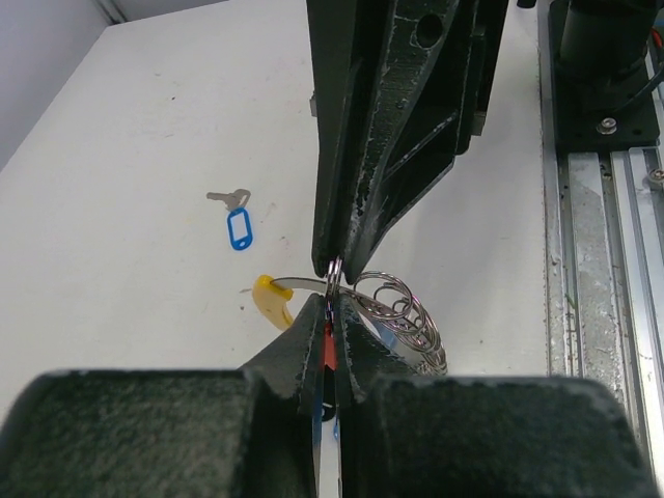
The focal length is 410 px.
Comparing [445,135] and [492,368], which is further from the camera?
[492,368]

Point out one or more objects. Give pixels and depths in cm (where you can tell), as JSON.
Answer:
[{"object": "red tag", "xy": [329, 353]}, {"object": "aluminium rail", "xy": [597, 239], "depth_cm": 29.1}, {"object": "keyring", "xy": [399, 306]}]

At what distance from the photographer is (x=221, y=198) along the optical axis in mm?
418

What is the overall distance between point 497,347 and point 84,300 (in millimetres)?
382

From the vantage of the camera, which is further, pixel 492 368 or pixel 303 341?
pixel 492 368

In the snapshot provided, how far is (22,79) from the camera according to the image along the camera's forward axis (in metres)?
0.621

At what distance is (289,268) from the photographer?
0.351 metres

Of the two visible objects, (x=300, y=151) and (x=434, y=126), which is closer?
(x=434, y=126)

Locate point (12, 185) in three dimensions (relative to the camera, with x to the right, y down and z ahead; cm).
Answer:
(-43.8, -9.3, 55.1)

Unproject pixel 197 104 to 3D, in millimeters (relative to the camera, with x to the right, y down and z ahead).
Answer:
(-172, -190, 517)

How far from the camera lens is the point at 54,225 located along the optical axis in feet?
1.572

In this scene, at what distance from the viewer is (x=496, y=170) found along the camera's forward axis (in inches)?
13.37

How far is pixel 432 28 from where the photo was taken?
0.381ft

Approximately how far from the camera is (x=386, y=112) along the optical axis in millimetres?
123

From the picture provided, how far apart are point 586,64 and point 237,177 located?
33.4cm

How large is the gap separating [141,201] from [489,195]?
14.29 inches

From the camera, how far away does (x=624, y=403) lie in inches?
9.37

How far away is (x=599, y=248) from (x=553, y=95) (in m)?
0.153
